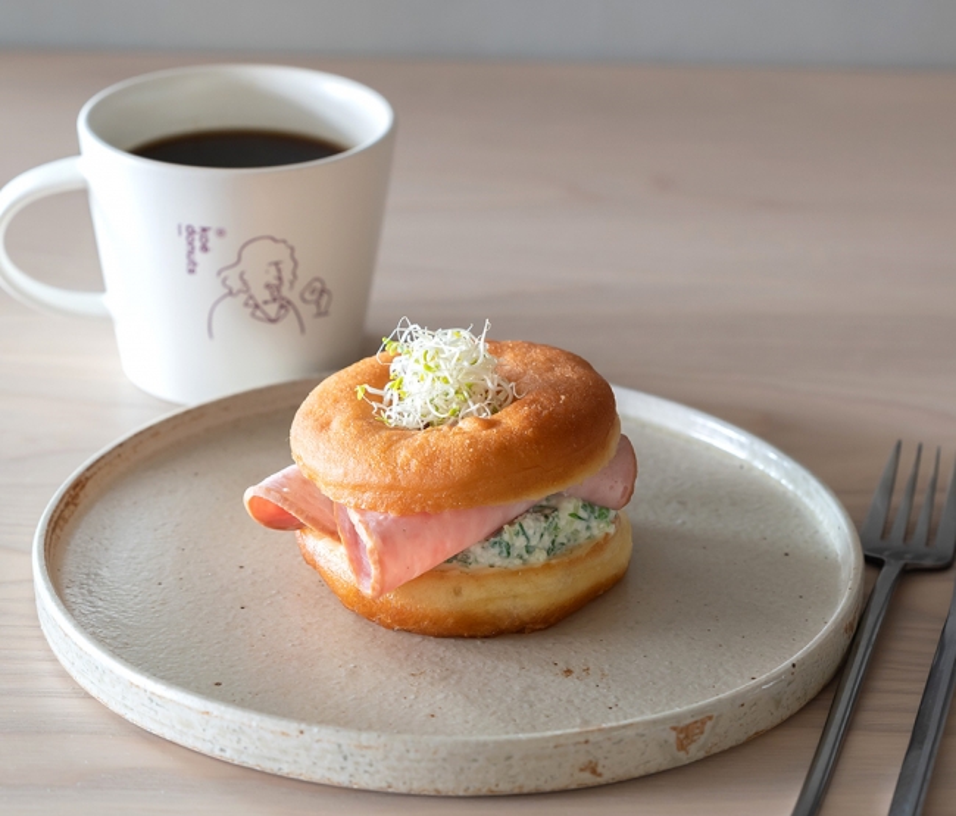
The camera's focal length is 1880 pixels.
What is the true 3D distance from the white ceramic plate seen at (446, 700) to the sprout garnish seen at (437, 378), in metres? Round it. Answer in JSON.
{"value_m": 0.09}

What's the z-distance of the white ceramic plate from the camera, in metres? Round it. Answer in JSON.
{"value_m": 0.47}

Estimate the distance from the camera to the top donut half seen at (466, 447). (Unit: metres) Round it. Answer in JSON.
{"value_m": 0.48}

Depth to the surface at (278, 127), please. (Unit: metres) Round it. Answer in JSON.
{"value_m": 0.65}

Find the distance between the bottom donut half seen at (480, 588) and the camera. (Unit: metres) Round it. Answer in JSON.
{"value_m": 0.49}

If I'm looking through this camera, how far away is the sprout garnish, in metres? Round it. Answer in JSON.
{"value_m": 0.49}

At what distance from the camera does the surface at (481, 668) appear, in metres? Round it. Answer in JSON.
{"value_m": 0.48}

